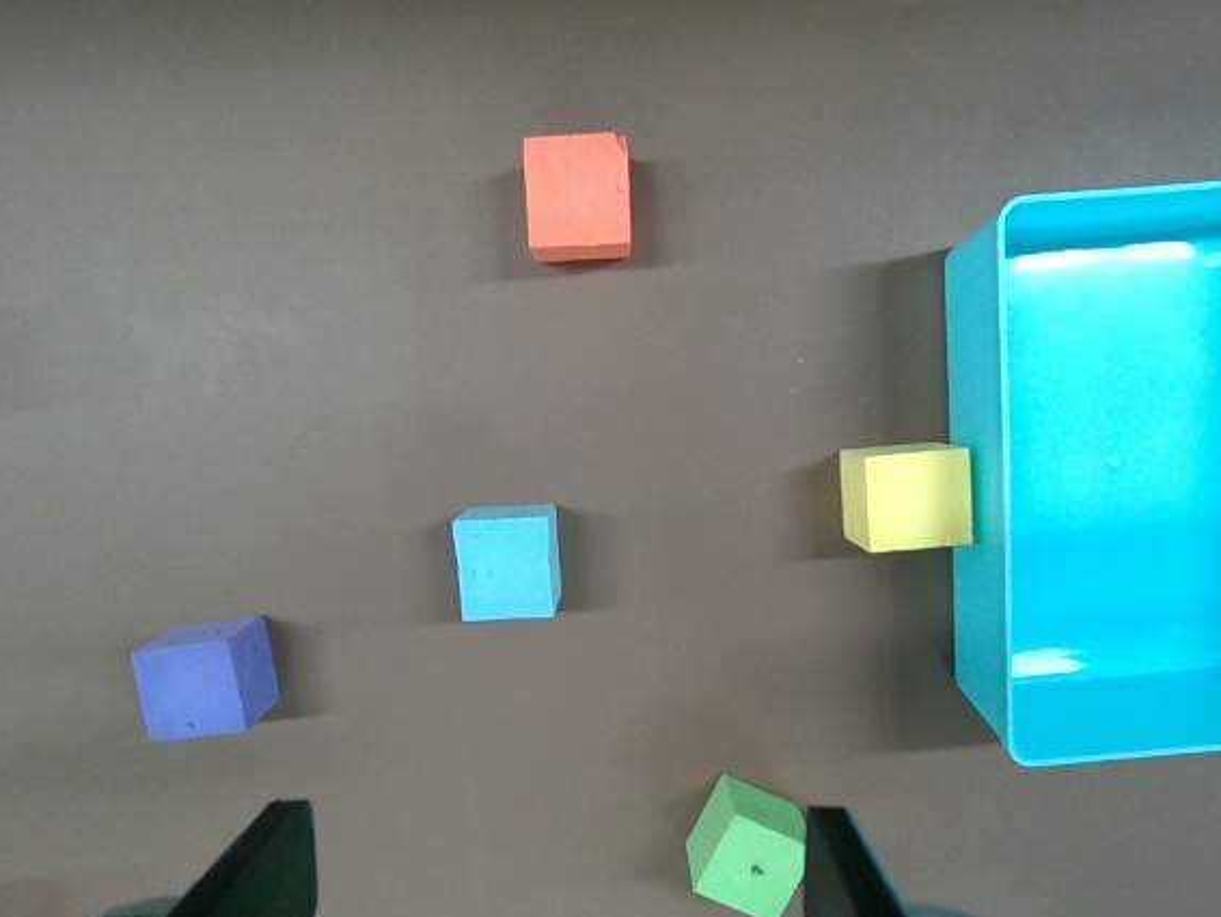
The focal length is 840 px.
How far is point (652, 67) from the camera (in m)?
0.521
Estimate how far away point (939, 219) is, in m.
0.537
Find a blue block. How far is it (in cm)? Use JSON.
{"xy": [208, 678], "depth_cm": 51.8}
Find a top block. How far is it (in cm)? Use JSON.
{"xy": [577, 173], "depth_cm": 47.5}
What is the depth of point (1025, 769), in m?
0.597
